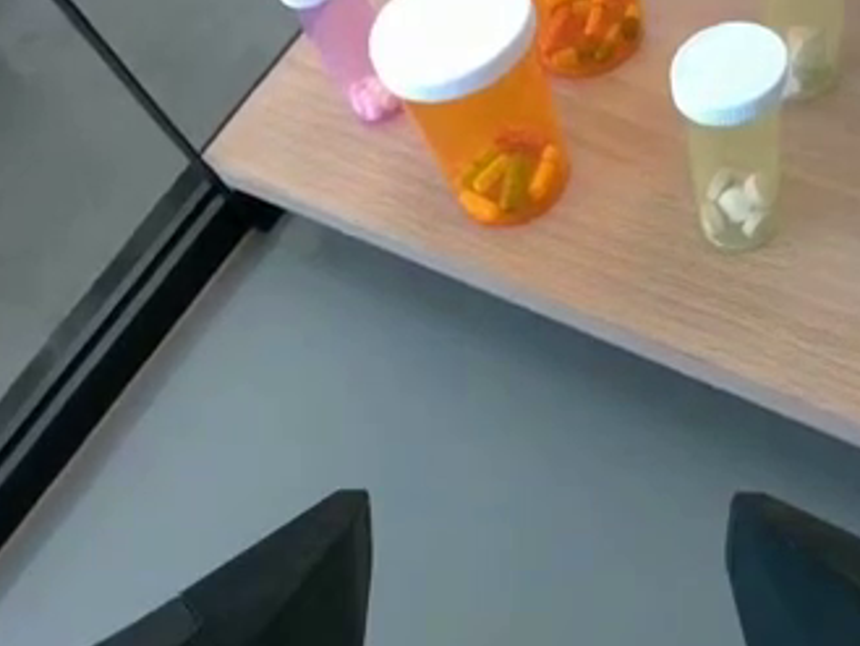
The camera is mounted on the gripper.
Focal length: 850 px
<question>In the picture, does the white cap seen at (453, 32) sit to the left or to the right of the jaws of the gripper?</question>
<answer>left</answer>
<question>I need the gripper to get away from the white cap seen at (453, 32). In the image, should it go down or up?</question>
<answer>down</answer>
